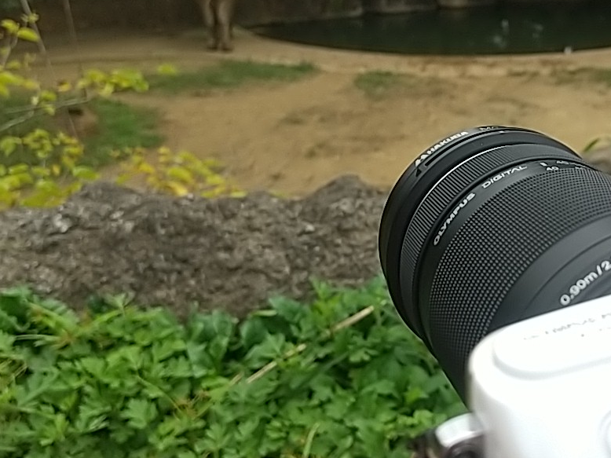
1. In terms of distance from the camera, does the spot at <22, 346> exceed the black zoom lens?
yes
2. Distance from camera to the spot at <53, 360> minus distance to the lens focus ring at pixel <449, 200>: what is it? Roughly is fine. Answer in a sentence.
From the viewpoint, the spot at <53, 360> is farther than the lens focus ring at pixel <449, 200> by approximately 107 millimeters.
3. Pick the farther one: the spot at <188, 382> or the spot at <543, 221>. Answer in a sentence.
Given the spot at <188, 382> and the spot at <543, 221>, the farther one from the lens is the spot at <188, 382>.
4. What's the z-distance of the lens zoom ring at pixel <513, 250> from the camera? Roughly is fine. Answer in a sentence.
The lens zoom ring at pixel <513, 250> lies at roughly 302 millimeters from the camera.
